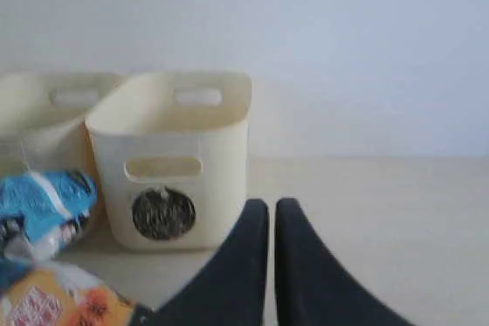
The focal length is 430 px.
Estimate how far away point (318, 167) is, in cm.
69.4
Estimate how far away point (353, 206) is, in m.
0.582
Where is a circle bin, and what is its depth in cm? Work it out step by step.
Position in the image: (171, 156)
Edges: (95, 161), (246, 161)
Apparent size = 246 - 95 = 151 px
True size ~ 15.9 cm
Distance from the camera = focal length * true size / apparent size = 430 * 15.9 / 151 = 45.3 cm
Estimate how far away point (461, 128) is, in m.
0.689
